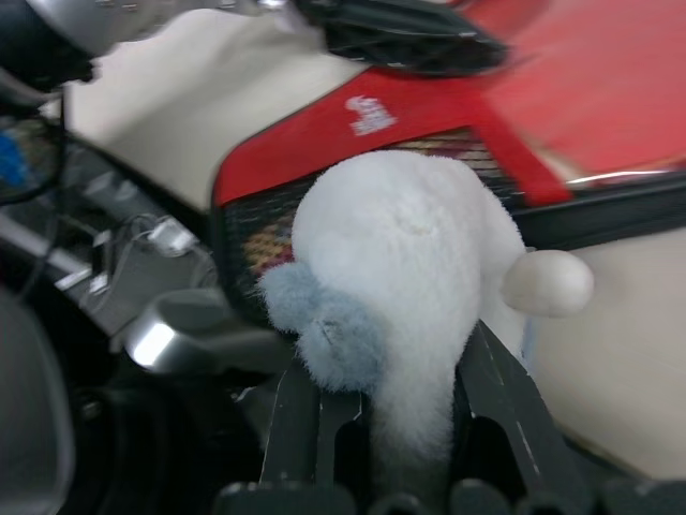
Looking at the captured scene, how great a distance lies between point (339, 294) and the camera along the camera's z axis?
6.5 cm

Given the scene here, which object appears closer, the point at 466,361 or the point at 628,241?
the point at 466,361

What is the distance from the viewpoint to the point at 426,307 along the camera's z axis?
0.065 m

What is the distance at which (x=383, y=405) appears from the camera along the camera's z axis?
0.208 ft

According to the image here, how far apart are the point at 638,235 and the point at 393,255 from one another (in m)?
0.115

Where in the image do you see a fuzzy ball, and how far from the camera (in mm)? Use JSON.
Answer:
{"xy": [390, 268], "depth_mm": 65}

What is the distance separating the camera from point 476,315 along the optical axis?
72 mm

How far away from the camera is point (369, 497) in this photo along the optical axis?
6.4 centimetres

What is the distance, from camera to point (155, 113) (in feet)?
0.985

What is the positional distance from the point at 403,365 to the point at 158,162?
0.249 meters

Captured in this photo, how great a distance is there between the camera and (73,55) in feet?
0.693

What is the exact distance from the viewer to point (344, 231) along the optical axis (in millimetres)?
70

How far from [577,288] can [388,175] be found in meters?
0.053

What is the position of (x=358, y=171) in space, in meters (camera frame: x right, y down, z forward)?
(0.004, -0.016, 0.079)

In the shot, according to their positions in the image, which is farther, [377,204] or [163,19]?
[163,19]

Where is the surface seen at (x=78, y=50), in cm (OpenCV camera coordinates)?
(-13.0, -10.4, 21.0)

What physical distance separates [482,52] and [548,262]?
0.106 metres

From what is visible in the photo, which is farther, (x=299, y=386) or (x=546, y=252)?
(x=546, y=252)
